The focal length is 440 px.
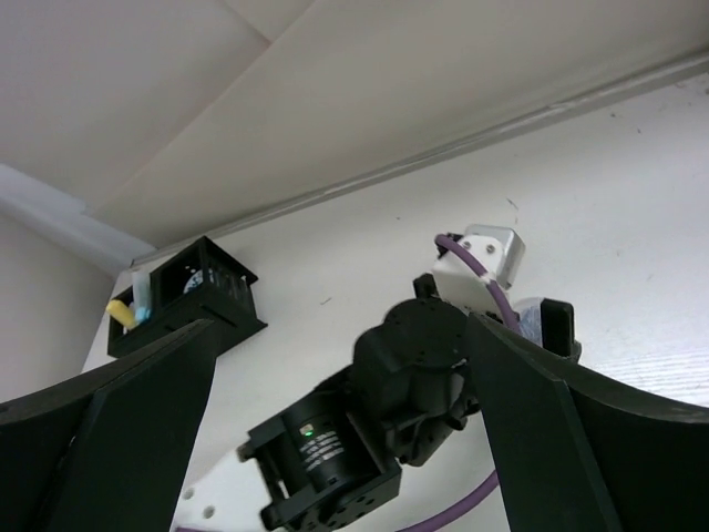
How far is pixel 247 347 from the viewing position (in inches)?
26.30

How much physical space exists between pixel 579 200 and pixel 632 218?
6.4 centimetres

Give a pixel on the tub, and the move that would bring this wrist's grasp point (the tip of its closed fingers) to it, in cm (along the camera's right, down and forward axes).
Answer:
(533,319), offset (13.9, 1.9, 18.1)

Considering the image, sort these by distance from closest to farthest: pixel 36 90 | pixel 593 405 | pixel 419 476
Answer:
pixel 593 405 → pixel 419 476 → pixel 36 90

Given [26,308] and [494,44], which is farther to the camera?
[26,308]

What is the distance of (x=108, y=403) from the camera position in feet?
0.276

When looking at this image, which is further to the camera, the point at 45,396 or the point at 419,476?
the point at 419,476

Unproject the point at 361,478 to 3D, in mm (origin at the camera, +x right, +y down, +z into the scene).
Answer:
(3, 123, 255)

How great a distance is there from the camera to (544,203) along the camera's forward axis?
55.6 cm

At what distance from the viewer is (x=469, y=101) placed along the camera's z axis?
0.644 metres

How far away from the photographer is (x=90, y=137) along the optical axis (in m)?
0.728

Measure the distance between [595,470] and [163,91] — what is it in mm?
718

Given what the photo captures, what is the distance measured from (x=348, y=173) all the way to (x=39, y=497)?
2.445ft

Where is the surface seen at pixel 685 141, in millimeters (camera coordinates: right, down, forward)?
(388, -151, 510)

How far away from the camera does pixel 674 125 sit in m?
0.527

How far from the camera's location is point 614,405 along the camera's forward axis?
0.237 feet

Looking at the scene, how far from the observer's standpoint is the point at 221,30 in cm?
55.3

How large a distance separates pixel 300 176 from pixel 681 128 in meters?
0.563
